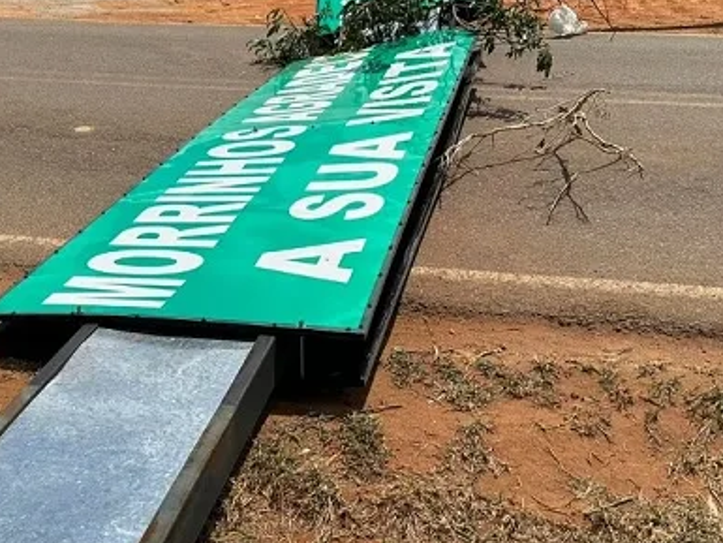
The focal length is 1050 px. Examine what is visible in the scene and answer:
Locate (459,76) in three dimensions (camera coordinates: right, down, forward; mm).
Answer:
(696, -1416, 7802)

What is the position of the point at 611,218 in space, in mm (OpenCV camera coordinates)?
(1388, -292, 6102)

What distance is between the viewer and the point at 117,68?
1008 centimetres

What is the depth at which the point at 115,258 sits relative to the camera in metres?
4.75

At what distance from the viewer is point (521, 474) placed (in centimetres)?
368

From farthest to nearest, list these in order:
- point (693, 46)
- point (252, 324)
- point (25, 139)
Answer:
point (693, 46), point (25, 139), point (252, 324)

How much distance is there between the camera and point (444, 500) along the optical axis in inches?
138

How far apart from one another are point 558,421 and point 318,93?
169 inches

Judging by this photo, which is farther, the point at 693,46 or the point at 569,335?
the point at 693,46

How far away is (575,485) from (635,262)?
2.14m

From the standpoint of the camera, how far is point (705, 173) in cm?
692

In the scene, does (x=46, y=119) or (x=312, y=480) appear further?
(x=46, y=119)

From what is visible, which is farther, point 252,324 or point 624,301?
point 624,301

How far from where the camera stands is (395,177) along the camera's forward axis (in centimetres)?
563

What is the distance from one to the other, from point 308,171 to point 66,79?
463 centimetres

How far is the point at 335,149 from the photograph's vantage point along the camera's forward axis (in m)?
6.22

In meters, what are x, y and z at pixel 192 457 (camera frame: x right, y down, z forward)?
(-0.53, 0.58, 3.23)

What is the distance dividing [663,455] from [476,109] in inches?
193

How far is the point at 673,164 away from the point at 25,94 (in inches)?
210

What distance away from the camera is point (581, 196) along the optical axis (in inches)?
255

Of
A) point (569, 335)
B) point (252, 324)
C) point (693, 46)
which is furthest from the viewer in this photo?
point (693, 46)

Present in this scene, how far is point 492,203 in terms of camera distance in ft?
20.8

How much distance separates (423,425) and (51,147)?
14.8 ft
